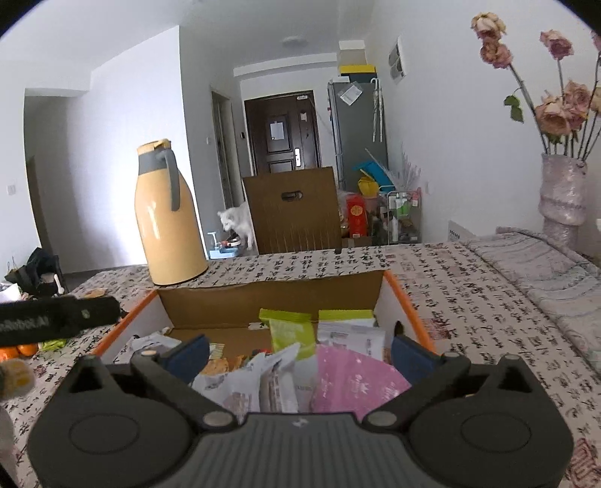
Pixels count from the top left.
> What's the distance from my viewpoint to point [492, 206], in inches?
Around 36.4in.
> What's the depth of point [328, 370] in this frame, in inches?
Roughly 7.2in from the viewpoint.
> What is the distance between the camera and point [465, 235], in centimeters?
I'd say 119.5cm.
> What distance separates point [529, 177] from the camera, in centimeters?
Somewhere near 64.7cm.
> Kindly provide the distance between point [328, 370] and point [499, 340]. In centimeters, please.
I'd say 24.8cm.
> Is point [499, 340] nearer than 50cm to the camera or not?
yep
